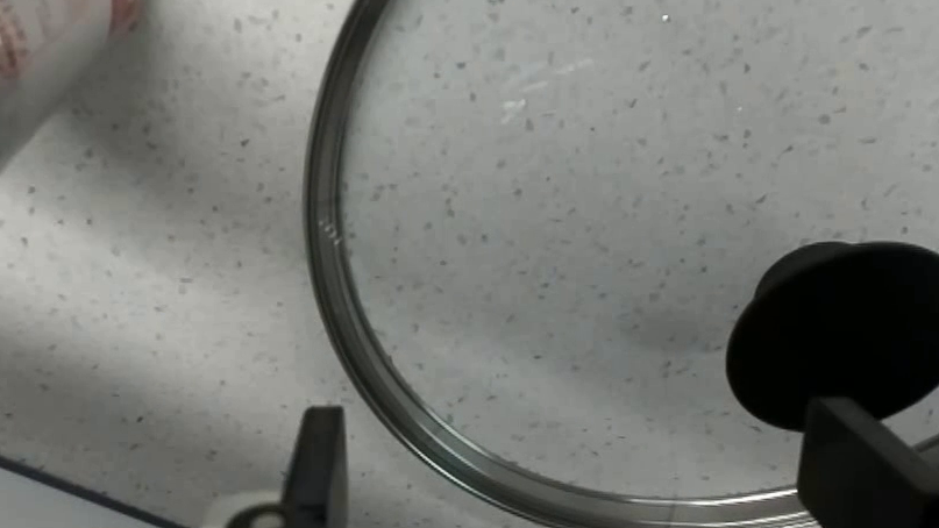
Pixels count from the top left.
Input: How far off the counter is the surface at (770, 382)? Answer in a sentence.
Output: It's 0.067 meters up.
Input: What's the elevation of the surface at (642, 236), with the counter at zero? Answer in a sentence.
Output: It's 0.000 meters up.
